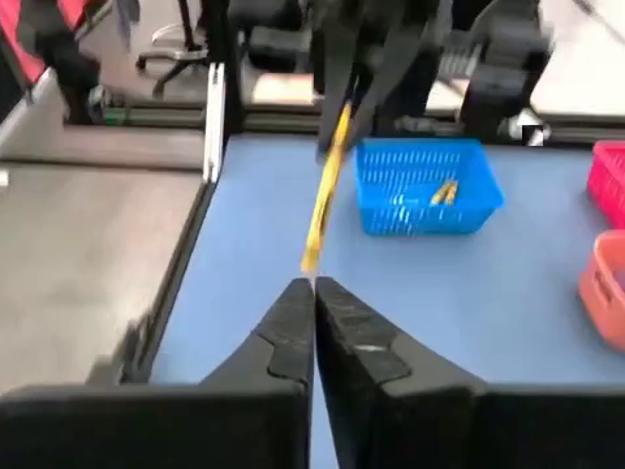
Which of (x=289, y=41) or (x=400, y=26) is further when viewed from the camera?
(x=289, y=41)

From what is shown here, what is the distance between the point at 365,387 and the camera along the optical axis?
0.226 feet

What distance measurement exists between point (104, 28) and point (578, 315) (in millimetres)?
3438

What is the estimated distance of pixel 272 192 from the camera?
1.828ft

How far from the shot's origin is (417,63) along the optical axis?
0.24 meters

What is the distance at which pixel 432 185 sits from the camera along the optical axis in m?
0.56

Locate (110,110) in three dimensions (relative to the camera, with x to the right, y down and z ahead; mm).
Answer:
(-322, -198, 646)

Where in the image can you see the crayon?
(326, 196)

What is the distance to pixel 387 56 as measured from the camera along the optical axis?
241 mm

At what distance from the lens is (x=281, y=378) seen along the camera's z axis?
0.201 ft

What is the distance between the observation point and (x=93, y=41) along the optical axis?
281.5 centimetres

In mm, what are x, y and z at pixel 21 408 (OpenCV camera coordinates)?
(-24, 14, 33)

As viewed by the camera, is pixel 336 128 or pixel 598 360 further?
pixel 598 360

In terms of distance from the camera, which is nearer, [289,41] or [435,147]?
[289,41]

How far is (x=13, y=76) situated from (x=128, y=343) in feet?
7.77

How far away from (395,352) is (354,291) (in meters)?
0.38

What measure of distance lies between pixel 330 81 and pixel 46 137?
2.28 meters

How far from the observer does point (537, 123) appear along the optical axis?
0.62 metres
